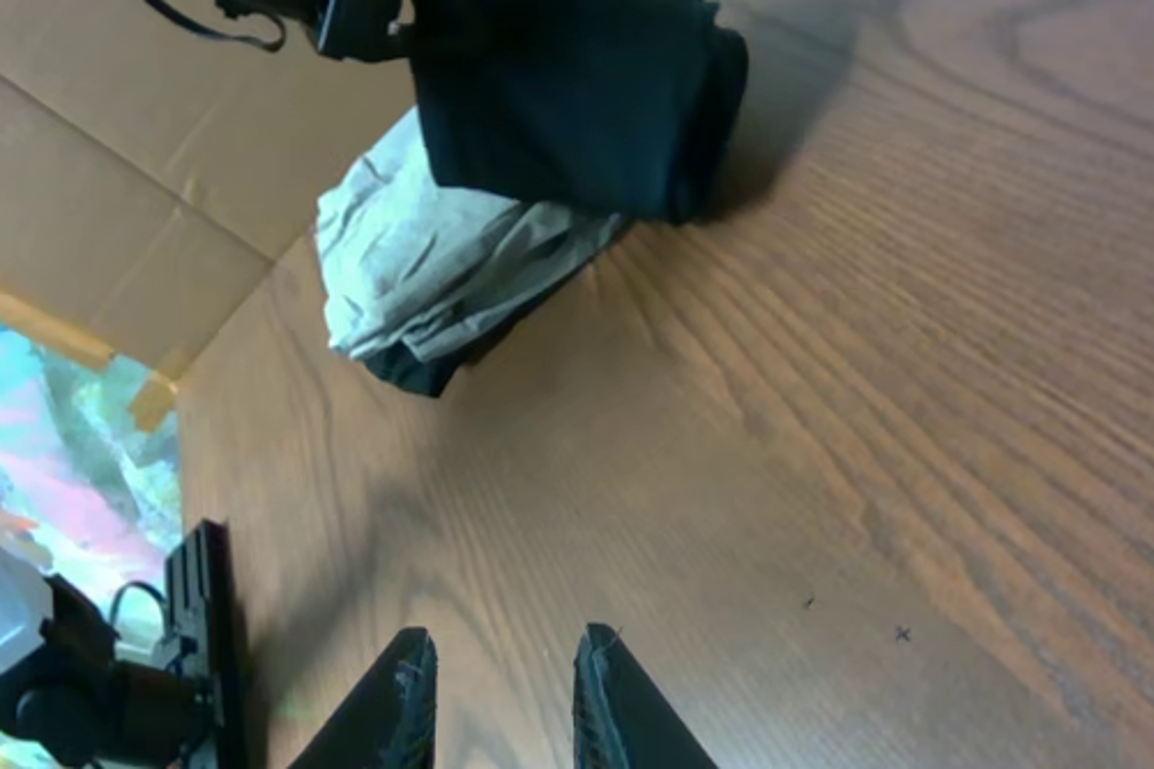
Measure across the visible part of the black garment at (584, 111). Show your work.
True size ≈ 18.2 cm
Opposite edges: (420, 111), (735, 111)
Apparent size = 735 - 420 = 315 px
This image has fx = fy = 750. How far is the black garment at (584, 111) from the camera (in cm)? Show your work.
Distance from the camera = focal length × true size / apparent size = 750 × 18.2 / 315 = 43.3 cm
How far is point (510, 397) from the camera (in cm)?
50.9
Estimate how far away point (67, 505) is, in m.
1.037
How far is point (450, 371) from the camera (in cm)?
56.3
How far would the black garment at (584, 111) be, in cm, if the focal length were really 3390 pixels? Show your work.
Distance from the camera = focal length × true size / apparent size = 3390 × 18.2 / 315 = 195.9 cm
